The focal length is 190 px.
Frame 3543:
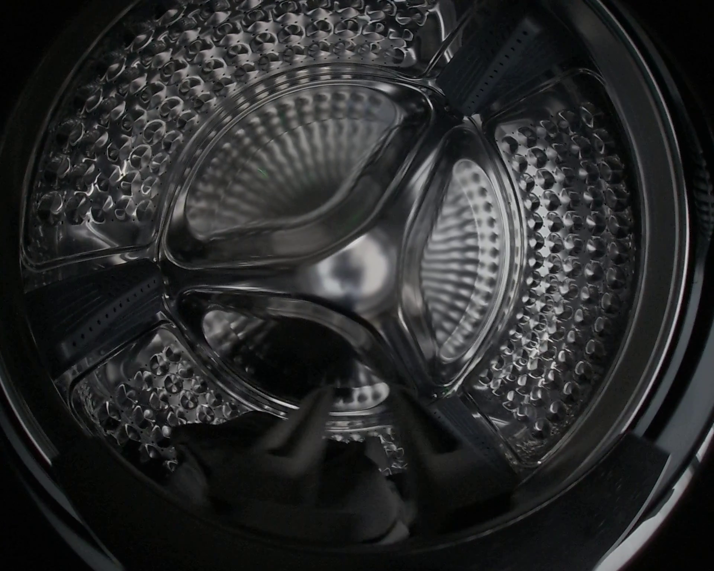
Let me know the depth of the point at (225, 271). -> approximately 187 millimeters
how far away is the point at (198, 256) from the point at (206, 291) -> approximately 44 millimeters
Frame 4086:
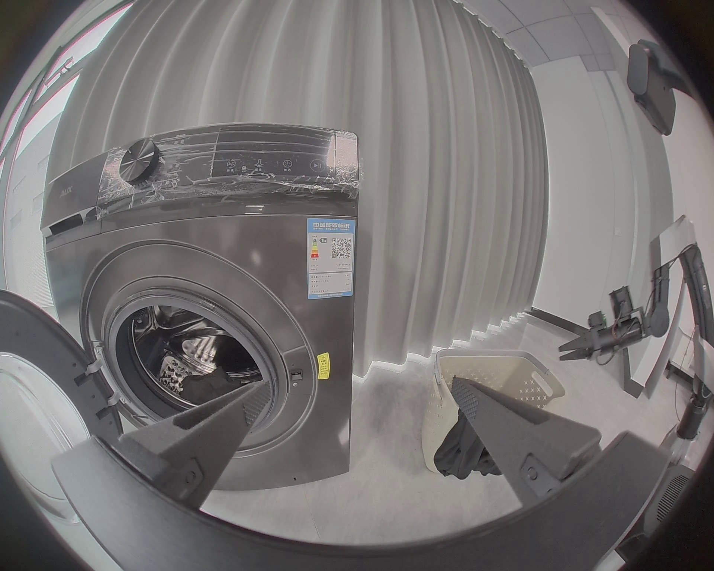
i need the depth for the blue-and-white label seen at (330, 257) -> approximately 261 millimeters
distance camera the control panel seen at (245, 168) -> approximately 187 millimeters
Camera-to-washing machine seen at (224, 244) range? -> approximately 208 millimeters
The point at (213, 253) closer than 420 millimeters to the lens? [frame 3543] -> yes
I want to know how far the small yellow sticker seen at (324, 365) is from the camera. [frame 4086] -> approximately 306 millimeters
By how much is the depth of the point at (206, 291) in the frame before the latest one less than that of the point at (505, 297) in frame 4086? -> 1116 millimeters
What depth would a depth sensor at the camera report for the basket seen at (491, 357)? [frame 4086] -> approximately 553 millimeters
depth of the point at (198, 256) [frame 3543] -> approximately 190 millimeters
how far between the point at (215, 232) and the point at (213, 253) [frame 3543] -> approximately 25 millimeters
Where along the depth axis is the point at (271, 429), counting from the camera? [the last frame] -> approximately 314 millimeters
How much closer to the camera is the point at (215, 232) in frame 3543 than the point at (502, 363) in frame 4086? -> 356 millimeters
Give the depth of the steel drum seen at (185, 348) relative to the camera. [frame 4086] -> approximately 472 millimeters
